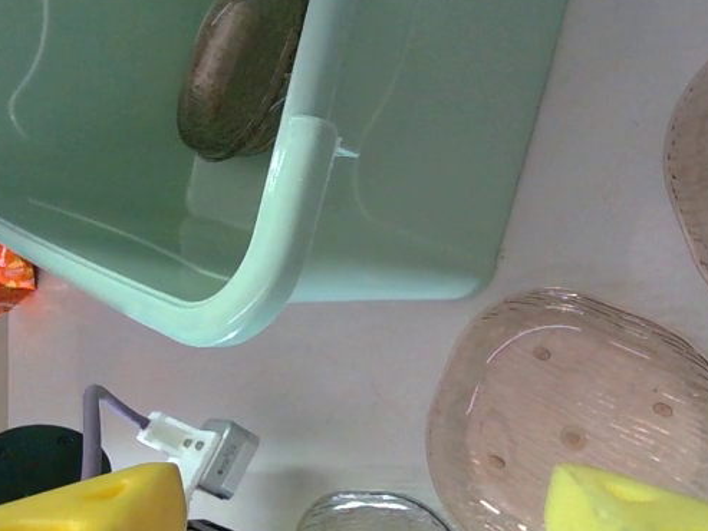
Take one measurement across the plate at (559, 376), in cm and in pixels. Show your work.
Actual size ~ 16.1 cm
Opposite edges: (439, 497), (706, 358)
Size in pixels = sqrt((706 - 439)**2 + (497 - 358)**2) = 301 px
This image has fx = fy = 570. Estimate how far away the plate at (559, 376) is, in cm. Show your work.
Depth = focal length * actual size / size in pixels = 570 * 16.1 / 301 = 30.5 cm
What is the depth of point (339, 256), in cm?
20.3
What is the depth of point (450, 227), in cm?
26.4
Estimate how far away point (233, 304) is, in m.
0.17
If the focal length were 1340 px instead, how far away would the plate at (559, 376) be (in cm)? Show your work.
Depth = focal length * actual size / size in pixels = 1340 * 16.1 / 301 = 71.7 cm
